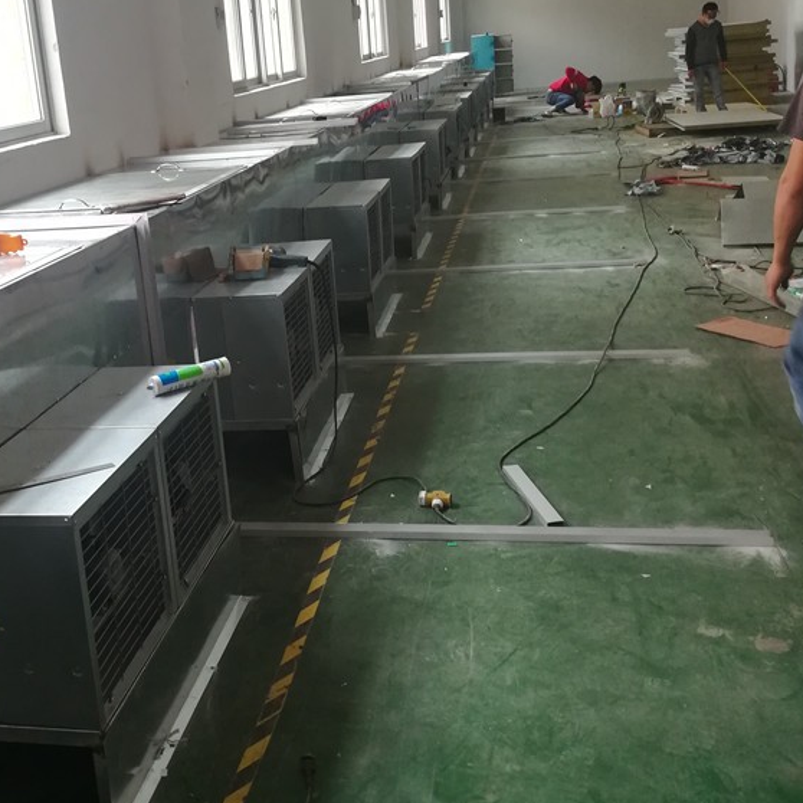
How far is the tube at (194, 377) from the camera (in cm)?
303.8
